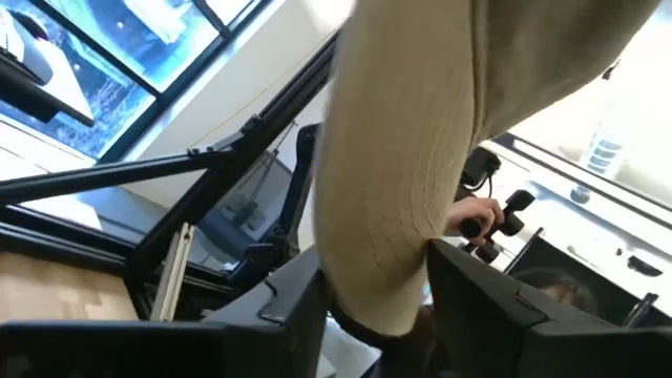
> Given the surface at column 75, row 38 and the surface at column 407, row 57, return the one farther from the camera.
surface at column 75, row 38
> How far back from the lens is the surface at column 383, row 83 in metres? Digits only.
0.075
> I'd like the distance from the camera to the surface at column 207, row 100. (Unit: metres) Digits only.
2.364
